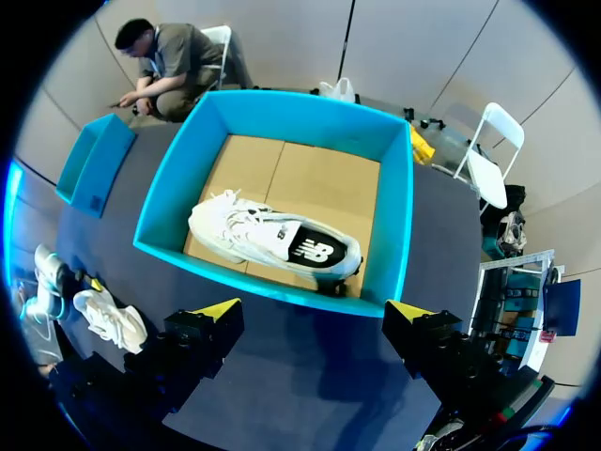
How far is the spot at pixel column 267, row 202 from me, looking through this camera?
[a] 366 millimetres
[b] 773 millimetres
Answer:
a
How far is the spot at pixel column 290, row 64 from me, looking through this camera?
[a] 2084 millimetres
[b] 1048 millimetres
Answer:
b
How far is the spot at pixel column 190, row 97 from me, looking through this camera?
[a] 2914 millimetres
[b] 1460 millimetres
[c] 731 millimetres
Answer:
c
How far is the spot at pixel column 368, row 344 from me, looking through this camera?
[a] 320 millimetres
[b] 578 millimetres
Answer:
a
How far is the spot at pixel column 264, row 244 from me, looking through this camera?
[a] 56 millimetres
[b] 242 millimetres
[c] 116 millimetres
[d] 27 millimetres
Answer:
b
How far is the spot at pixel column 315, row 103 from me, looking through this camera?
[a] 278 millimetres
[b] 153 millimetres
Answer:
a
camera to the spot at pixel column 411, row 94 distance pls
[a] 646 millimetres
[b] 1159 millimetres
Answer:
b
